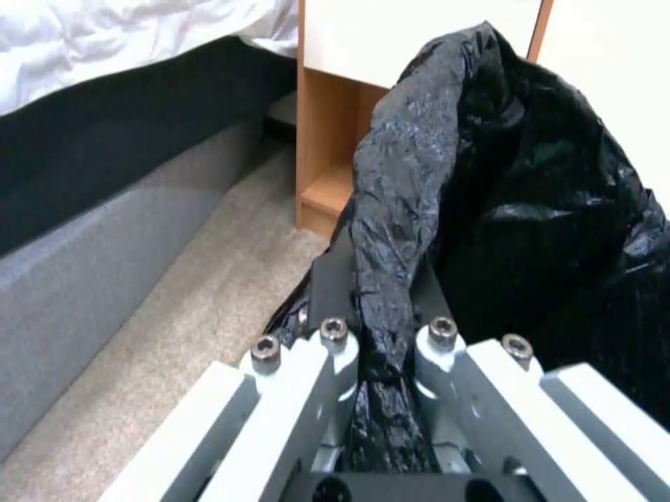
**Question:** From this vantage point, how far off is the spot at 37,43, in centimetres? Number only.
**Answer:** 31.0

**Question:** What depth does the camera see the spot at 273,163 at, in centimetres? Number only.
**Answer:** 98.5

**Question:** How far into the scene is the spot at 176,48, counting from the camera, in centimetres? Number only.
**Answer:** 44.2

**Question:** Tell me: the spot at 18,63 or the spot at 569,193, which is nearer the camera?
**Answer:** spot at 569,193

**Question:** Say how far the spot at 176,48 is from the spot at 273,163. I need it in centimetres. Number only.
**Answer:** 54.4

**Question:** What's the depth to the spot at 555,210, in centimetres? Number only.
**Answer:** 17.9

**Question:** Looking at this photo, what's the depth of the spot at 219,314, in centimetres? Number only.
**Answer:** 59.4

